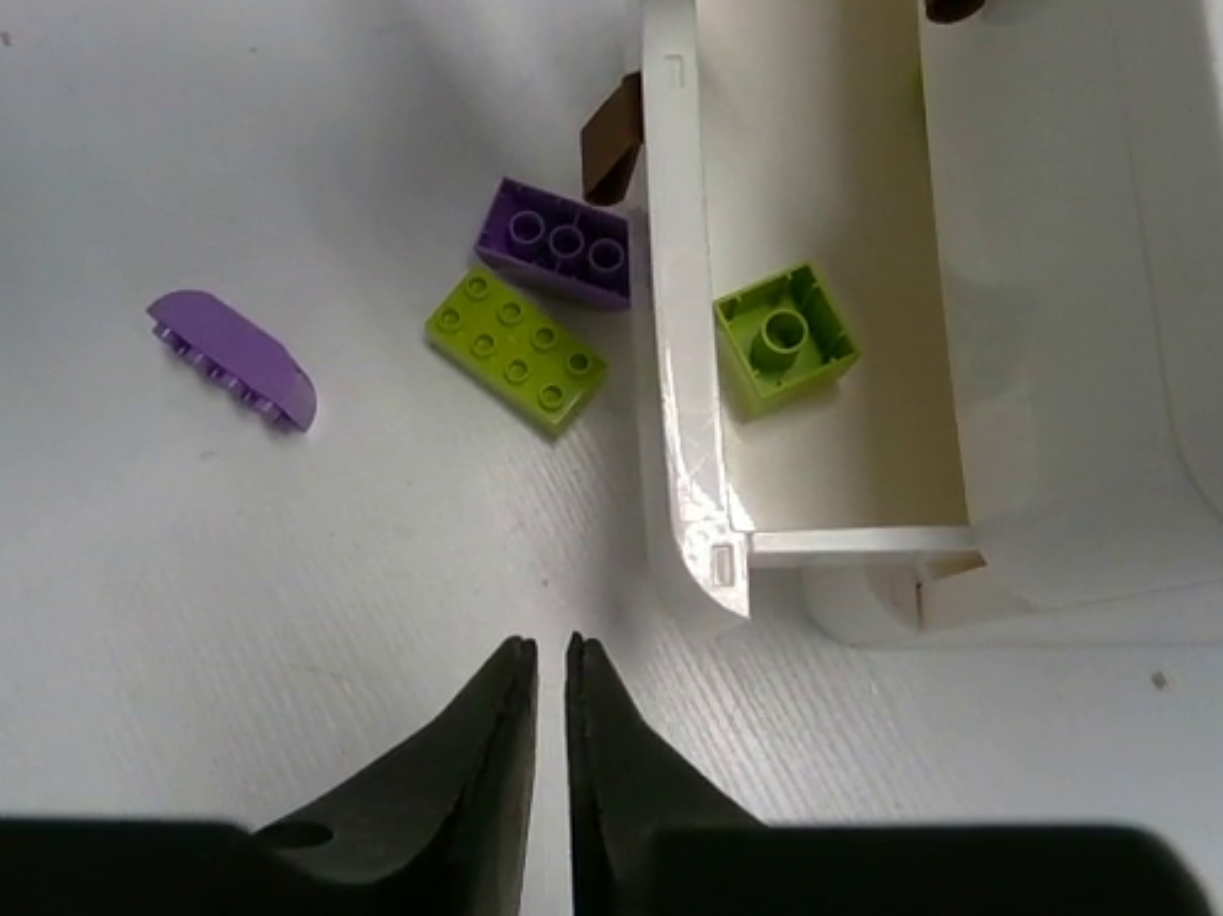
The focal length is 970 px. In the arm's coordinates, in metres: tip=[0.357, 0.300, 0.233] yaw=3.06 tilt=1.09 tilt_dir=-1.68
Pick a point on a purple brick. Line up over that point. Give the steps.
Purple brick: at (563, 239)
Going straight down, the gripper lands at: (549, 714)
Error right in the image ≈ 0.002 m
Error up in the image ≈ 0.179 m
Image right, in the arm's axes = (cos(yaw), sin(yaw)) = (cos(3.06), sin(3.06)) = (-0.997, 0.082)
Image up, in the arm's axes = (-sin(yaw), cos(yaw)) = (-0.082, -0.997)
Move = error right × image right + error up × image up = 0.002 × (-0.997, 0.082) + 0.179 × (-0.082, -0.997) = (-0.017, -0.178) m
Target = tip + move = (0.357, 0.300) + (-0.017, -0.178) = (0.340, 0.122) m
Length of the move = √((-0.017)² + (-0.178)²) = 0.179 m
Already lined up (within 0.02 m)? 0.179 ≥ 0.02, so no
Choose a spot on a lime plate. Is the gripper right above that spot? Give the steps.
Lime plate: at (516, 352)
Going straight down, the gripper lands at: (549, 714)
Error right in the image ≈ -0.015 m
Error up in the image ≈ 0.132 m
Image right, in the arm's axes = (cos(yaw), sin(yaw)) = (cos(3.06), sin(3.06)) = (-0.997, 0.082)
Image up, in the arm's axes = (-sin(yaw), cos(yaw)) = (-0.082, -0.997)
Move = error right × image right + error up × image up = -0.015 × (-0.997, 0.082) + 0.132 × (-0.082, -0.997) = (0.004, -0.133) m
Target = tip + move = (0.357, 0.300) + (0.004, -0.133) = (0.361, 0.167) m
Length of the move = √(0.004² + (-0.133)²) = 0.133 m
Lined up (within 0.02 m)? 0.133 ≥ 0.02, so no
